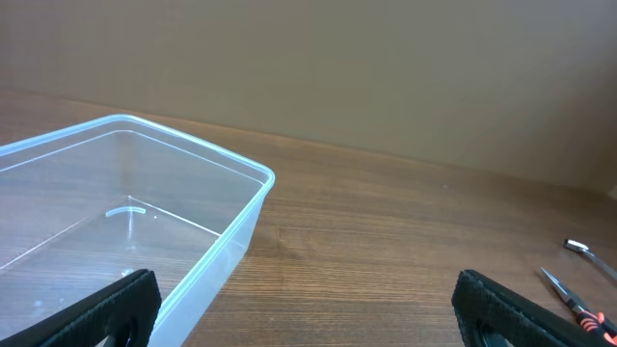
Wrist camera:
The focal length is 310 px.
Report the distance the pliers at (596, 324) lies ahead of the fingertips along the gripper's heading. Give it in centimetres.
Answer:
About 17.7 cm.
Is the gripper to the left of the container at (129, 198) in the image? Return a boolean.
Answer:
False
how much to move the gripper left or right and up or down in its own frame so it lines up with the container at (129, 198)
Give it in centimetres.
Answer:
Left by 20.8 cm, down by 11.2 cm.
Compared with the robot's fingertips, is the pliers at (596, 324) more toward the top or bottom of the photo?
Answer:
Bottom.
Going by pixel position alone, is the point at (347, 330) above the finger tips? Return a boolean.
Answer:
False.
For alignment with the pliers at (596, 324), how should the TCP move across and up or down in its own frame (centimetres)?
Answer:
Right by 33.3 cm, down by 24.2 cm.
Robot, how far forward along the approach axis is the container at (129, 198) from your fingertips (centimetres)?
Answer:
About 24.2 cm.
